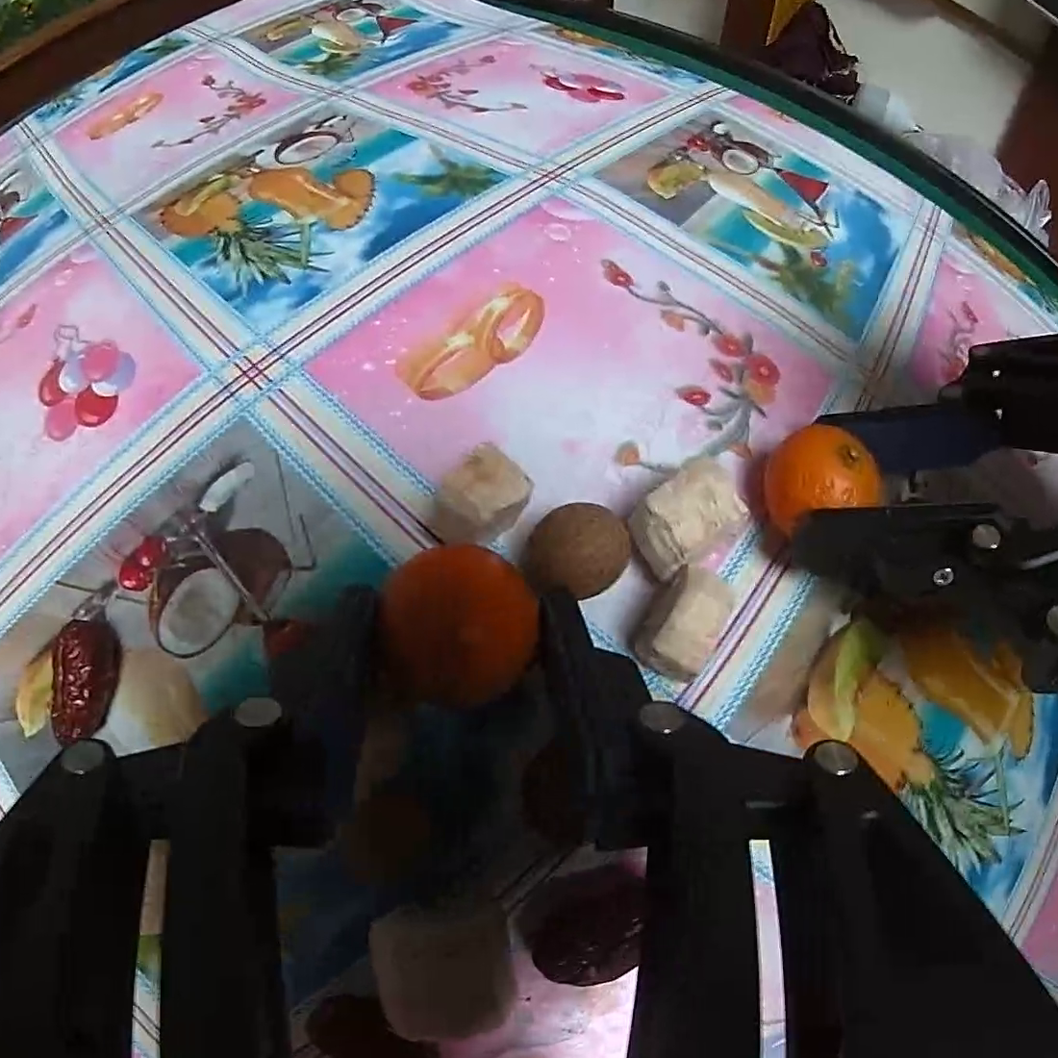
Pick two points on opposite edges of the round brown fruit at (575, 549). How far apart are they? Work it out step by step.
Physical span ≈ 2.3 cm
Endpoints: (527, 538), (630, 562)
Span in pixels = √((630 - 527)² + (562 - 538)²) = 106 px
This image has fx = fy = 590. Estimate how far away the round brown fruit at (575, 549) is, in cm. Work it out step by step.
Distance = focal length × physical span / span in pixels = 590 × 2.3 / 106 = 12.8 cm
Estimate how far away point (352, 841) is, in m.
0.10
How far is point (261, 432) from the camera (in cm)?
15.4
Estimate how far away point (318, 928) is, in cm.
9.2
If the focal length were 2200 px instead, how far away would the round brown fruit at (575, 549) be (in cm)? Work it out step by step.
Distance = focal length × physical span / span in pixels = 2200 × 2.3 / 106 = 47.7 cm
